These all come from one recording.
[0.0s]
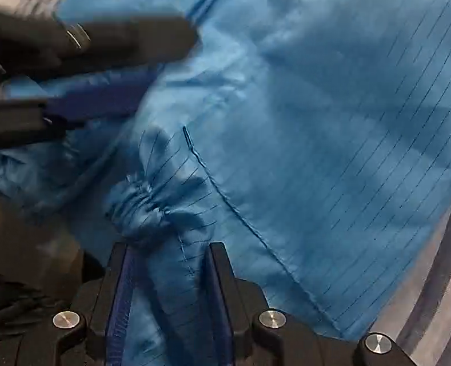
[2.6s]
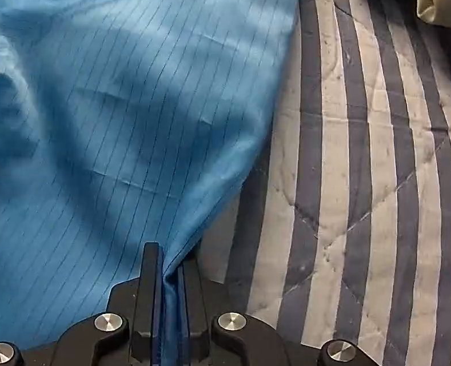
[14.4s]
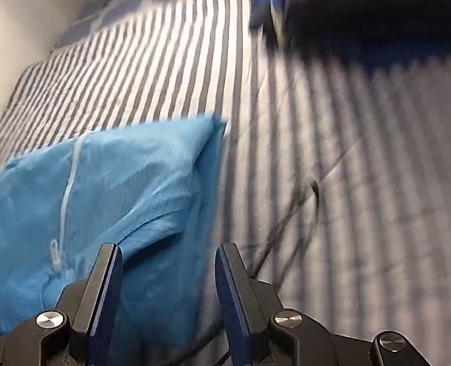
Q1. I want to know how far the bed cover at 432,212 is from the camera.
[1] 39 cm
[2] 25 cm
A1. [2]

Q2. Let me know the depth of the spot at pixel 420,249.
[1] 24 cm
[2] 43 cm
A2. [1]

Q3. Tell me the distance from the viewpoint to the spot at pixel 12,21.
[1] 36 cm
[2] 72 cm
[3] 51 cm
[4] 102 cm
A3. [2]

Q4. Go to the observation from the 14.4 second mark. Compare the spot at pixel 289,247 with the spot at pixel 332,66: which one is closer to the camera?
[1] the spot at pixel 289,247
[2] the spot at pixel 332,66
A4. [1]

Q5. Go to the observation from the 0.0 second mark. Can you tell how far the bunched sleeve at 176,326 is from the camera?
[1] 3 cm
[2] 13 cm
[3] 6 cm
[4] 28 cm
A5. [2]

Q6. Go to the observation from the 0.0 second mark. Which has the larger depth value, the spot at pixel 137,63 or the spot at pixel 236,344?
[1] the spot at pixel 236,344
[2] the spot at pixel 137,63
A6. [2]

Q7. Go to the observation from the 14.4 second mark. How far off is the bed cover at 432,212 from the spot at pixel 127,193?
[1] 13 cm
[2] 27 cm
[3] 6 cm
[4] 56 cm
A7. [2]

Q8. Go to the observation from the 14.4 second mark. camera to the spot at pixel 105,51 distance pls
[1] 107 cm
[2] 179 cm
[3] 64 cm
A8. [3]

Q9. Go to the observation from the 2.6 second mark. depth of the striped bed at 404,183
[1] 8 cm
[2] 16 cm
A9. [2]

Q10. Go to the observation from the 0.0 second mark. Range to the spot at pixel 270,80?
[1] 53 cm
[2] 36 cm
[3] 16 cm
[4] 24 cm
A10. [3]

